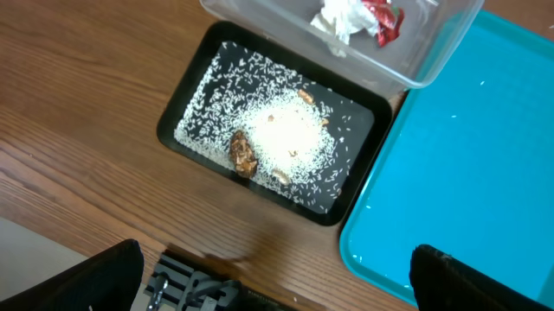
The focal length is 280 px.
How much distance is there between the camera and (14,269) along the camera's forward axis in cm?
39.6

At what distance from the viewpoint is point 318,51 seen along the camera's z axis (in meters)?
0.341

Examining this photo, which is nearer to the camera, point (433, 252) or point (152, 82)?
point (433, 252)

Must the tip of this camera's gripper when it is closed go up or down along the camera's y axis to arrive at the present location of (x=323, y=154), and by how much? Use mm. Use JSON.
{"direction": "up", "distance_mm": 37}

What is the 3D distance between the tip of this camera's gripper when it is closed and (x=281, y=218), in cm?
30.6

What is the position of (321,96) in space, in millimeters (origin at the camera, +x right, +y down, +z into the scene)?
(62, -86, 402)

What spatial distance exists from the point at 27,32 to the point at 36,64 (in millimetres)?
50

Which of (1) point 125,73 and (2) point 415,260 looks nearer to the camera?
(2) point 415,260

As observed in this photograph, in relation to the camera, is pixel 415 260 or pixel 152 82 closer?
pixel 415 260

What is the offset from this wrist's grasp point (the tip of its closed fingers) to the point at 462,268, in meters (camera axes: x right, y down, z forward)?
(0.050, -0.004, -0.021)

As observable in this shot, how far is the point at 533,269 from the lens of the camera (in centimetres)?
39.1

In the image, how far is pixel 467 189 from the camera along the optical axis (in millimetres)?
395

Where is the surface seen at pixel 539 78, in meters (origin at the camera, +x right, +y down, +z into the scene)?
(0.376, -0.113, 0.400)

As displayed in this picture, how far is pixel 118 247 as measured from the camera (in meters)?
0.084

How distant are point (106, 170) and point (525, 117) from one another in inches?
23.79

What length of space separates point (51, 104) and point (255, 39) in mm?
313

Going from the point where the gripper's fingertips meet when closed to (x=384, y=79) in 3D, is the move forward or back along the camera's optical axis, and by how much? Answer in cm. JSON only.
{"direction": "forward", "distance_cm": 22.3}

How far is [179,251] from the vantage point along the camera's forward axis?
0.395 meters

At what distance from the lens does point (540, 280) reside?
1.282 feet

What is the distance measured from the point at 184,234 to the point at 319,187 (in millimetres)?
202

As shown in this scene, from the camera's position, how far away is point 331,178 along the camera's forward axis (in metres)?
0.398

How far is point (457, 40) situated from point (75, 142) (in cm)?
50.8

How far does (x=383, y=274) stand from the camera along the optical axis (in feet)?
1.287

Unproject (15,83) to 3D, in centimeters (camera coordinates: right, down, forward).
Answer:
(-38.5, -10.7, 40.8)

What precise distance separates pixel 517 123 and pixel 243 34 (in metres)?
0.408
